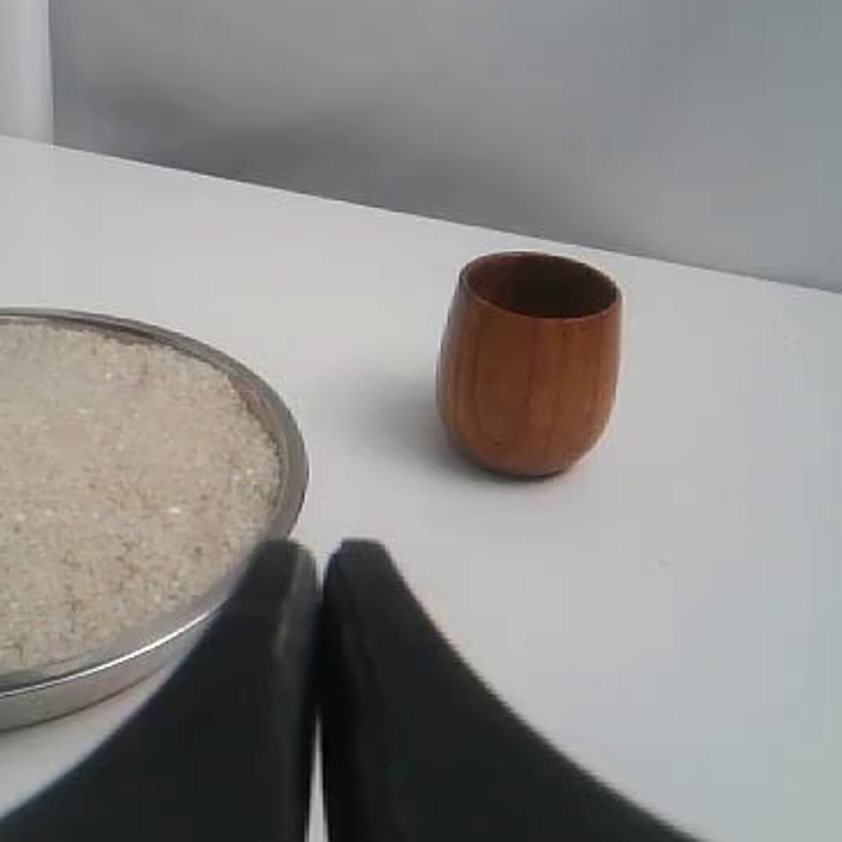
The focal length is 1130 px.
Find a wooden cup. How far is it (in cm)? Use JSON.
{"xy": [527, 363], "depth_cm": 43.6}
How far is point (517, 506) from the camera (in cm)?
45.7
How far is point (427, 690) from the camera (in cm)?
8.7
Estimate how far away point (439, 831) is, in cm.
6.7
